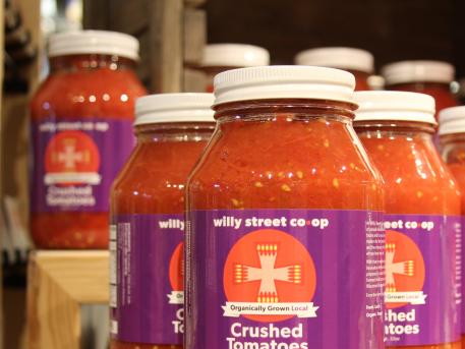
Question: Farther one, the point at <447, 312> or the purple label at <285, 287>?
Answer: the point at <447, 312>

Question: what is distance between the glass jar at <283, 255> and the white metal lid at <284, 83>
In cm, please.
Answer: 8.7 cm

Question: Is the separation between the glass jar at <283, 255> and the camera under 30 cm?
Answer: no

